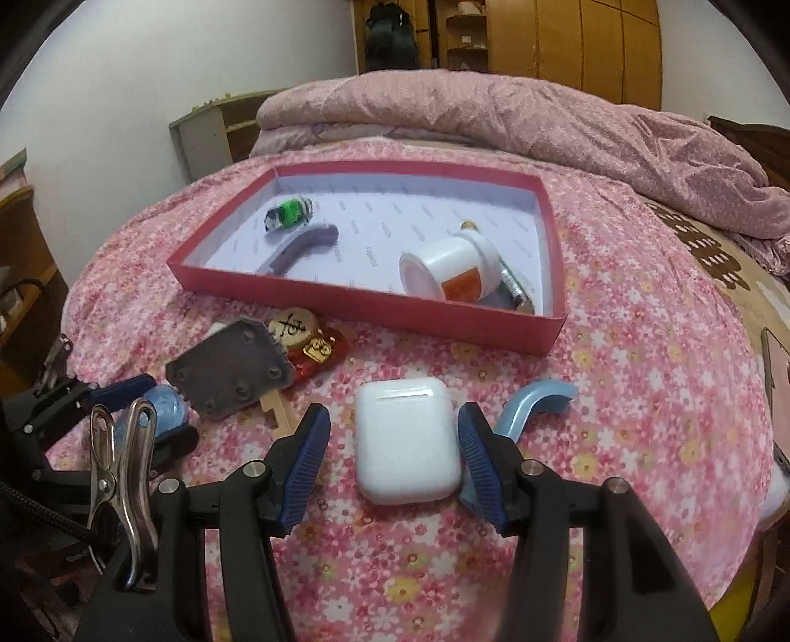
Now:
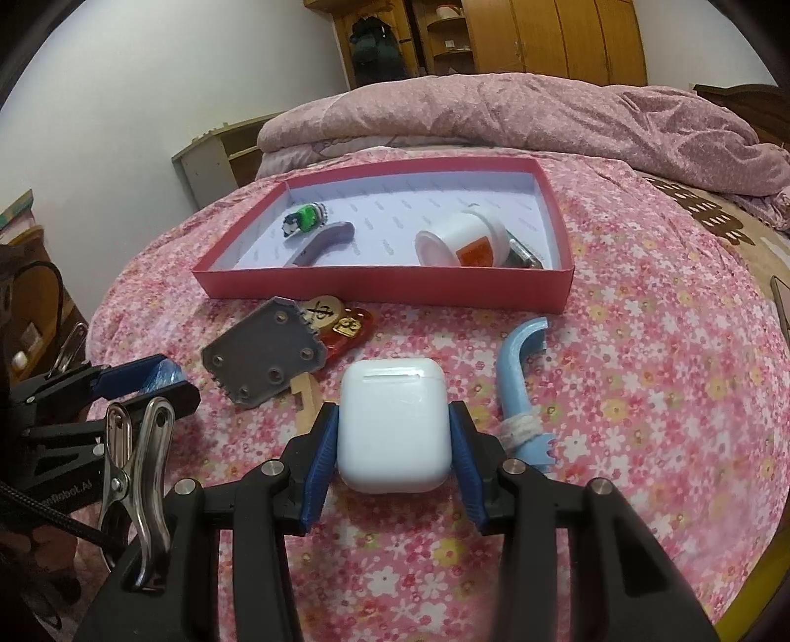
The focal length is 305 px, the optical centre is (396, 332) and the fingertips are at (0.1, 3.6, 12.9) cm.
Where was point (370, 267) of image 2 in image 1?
[348, 288]
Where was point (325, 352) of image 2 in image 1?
[293, 372]
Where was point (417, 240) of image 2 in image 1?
[402, 261]
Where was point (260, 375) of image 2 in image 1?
[226, 389]
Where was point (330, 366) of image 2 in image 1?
[297, 387]
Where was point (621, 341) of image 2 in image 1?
[602, 393]
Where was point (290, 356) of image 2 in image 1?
[257, 374]
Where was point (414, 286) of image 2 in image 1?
[393, 313]
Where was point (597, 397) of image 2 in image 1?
[568, 452]
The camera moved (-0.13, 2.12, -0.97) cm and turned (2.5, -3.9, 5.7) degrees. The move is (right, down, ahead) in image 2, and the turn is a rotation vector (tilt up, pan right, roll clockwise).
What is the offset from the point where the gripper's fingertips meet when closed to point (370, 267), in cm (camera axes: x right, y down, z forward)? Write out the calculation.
Same point in image 1: (348, 288)
Lens distortion: small
Without the rotation = (348, 288) rotated by (-2.5, 3.9, -5.7) degrees = (366, 306)
Parallax in y = 306 − 267 = 39 px
Pixels from centre = 306 − 332 = -26 px
Depth = (focal length × move down − pixels from centre × move ahead) ÷ parallax = (305 × 2.12 − (-26) × (-0.97)) ÷ 39 = (646.6 − 25.22) ÷ 39 = 621.38 ÷ 39 = 15.9 cm
Right of the camera = (x − centre x) × depth ÷ focal length = (370 − 396) × 15.9 ÷ 305 = -1.4 cm
Down from the camera = (y − centre y) × depth ÷ focal length = (267 − 332) × 15.9 ÷ 305 = -3.4 cm
Offset = (right, down, depth) − fingertips = (-1.4, -3.4, 15.9) − (0.1, 3.6, 12.9) = (-1.5, -7.0, 3.0) cm
Would closing now pinch that exact spot? no
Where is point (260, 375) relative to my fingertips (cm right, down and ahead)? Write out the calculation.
Same point in image 1: (226, 389)
Lens distortion: too large to triangulate
Estimated depth ≈ 14.9 cm
Right of the camera ≈ -7.2 cm
Down from the camera ≈ 2.3 cm
Offset = (right, down, depth) − fingertips = (-7.2, 2.3, 14.9) − (0.1, 3.6, 12.9) = (-7.3, -1.3, 2.0) cm
Would closing now pinch that exact spot? no
